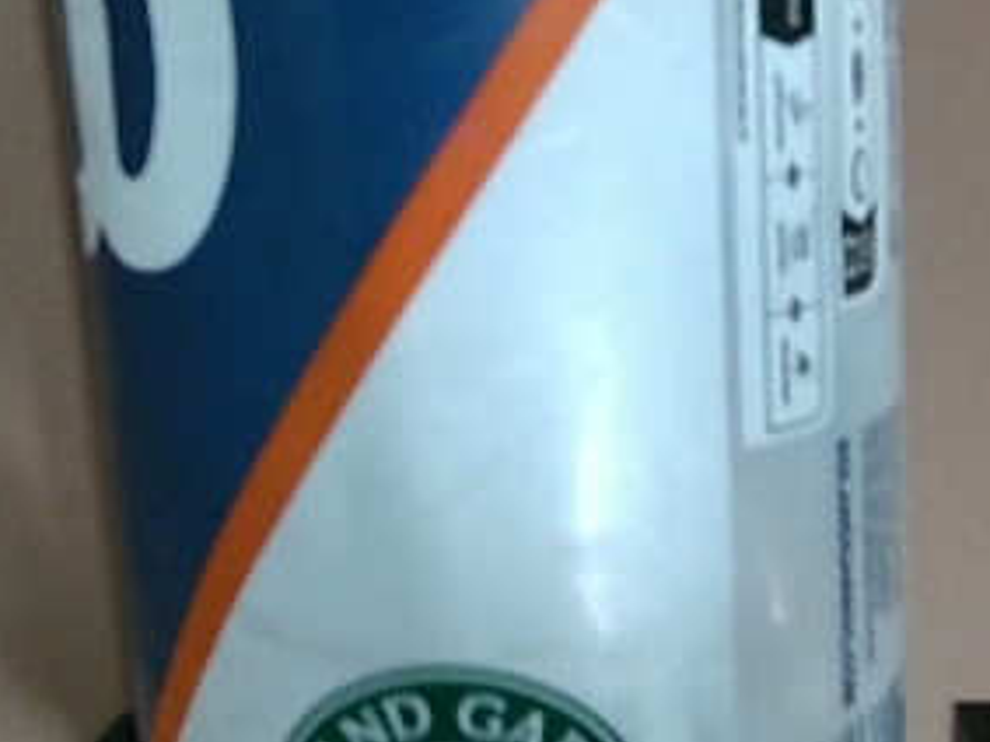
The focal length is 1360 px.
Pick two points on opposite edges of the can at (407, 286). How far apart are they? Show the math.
Actual span ≈ 6.9 cm
Endpoints: (96, 292), (900, 279)
Apparent span = √((900 - 96)² + (292 - 279)²) = 804 px
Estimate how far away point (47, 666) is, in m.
0.155
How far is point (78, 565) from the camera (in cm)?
15.5
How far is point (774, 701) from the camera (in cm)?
11.2
